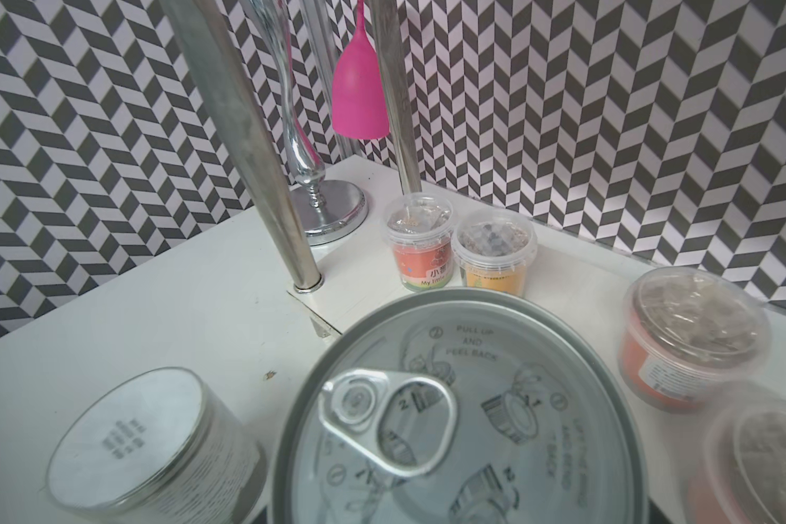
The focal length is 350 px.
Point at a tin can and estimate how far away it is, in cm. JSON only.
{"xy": [461, 451], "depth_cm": 7.1}
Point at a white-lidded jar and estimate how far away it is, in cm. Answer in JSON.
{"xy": [155, 464], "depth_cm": 20.3}
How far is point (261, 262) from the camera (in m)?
0.484
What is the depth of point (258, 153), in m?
0.273
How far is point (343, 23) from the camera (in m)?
0.582
